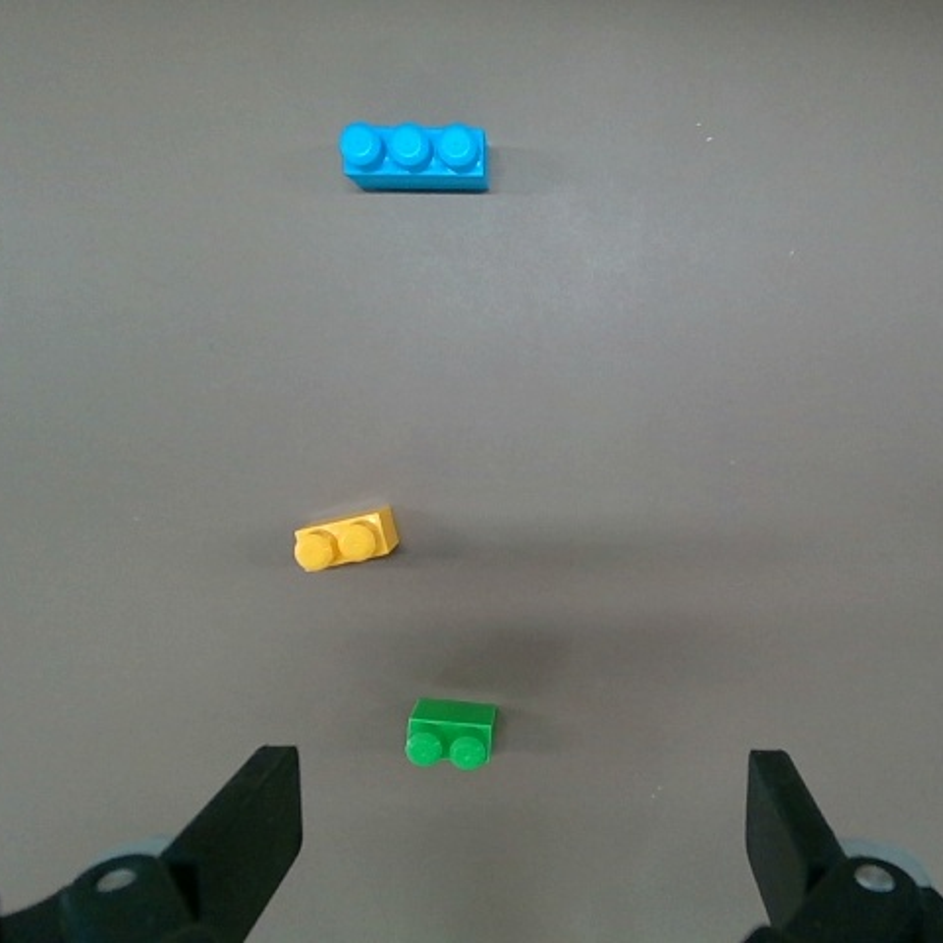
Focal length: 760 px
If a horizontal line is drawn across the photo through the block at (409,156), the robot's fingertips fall below it.
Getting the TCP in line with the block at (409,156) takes 0.100 meters left and 0.246 meters up.
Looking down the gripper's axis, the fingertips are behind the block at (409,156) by 0.360 meters.
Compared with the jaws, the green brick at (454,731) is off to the left.
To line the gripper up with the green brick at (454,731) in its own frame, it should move 0.080 meters left and 0.159 meters down.
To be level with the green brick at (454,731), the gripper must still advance 0.387 meters.
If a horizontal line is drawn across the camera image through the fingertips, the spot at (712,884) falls below it.
